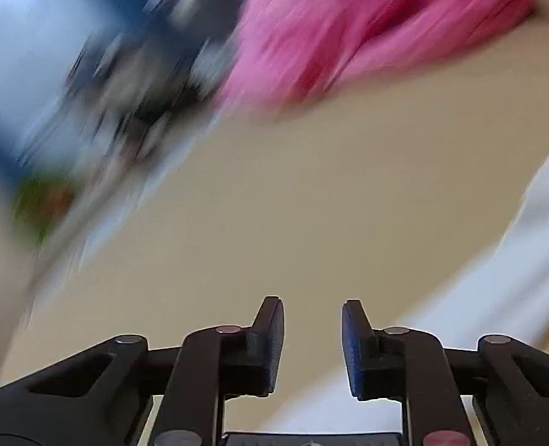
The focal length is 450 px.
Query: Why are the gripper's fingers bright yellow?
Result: The gripper's fingers are black, not yellow.
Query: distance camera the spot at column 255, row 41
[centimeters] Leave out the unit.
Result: 104.9
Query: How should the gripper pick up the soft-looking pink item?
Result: Pinch a fold gently
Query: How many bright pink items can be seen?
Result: Just one
